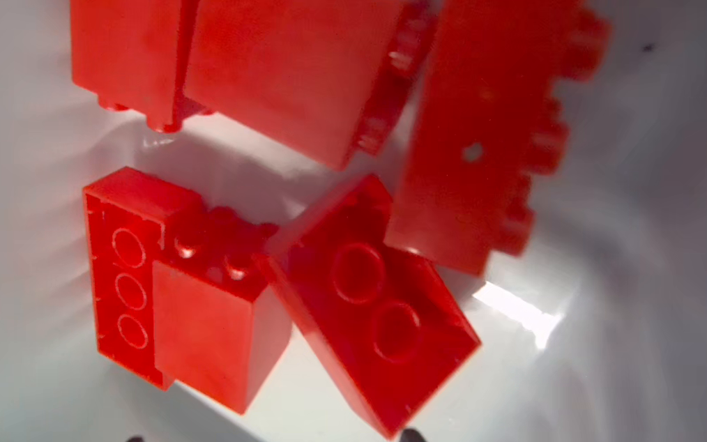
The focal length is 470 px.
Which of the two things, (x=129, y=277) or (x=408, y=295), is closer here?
(x=408, y=295)

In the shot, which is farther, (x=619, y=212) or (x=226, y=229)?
(x=226, y=229)

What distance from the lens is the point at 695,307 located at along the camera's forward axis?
0.099m

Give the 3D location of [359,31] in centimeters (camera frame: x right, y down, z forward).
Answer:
(0.0, -3.2, 8.4)

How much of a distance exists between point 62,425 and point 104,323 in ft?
0.159

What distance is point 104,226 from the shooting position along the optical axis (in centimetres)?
13.2

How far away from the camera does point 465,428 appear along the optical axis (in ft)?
0.487

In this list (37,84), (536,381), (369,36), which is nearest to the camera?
(369,36)

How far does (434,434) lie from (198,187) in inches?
3.98

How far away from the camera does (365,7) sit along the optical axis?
8.2cm

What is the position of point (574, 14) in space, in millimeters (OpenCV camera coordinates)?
(31, -28, 75)

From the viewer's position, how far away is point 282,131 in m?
0.094

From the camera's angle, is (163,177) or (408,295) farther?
(163,177)

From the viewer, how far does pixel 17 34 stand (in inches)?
3.80

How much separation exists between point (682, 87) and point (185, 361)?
13.0 centimetres

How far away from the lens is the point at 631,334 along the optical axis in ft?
0.367

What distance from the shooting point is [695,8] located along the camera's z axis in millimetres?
95

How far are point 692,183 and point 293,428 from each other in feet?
0.446

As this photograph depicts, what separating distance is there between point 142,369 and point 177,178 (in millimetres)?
63

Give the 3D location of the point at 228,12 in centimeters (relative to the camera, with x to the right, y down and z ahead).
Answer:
(-2.5, -3.9, 8.8)

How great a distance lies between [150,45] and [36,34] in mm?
36

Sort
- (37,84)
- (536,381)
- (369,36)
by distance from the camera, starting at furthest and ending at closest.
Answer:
(536,381)
(37,84)
(369,36)

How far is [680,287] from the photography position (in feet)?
0.338
